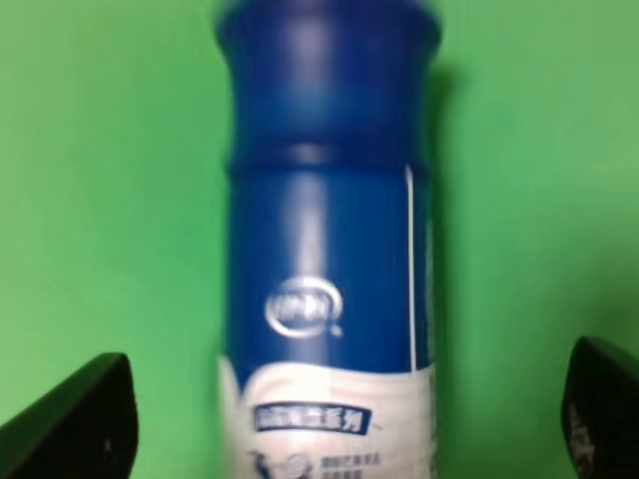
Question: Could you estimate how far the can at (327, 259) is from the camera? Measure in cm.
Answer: 12.2 centimeters

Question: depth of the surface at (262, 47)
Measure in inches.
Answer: 5.1 inches

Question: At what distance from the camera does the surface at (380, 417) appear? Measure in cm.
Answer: 12.1 centimeters

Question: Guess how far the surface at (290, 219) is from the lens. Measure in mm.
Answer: 123 millimeters

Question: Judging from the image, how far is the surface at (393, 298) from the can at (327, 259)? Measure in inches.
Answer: 0.6 inches

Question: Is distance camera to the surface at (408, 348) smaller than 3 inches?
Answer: No

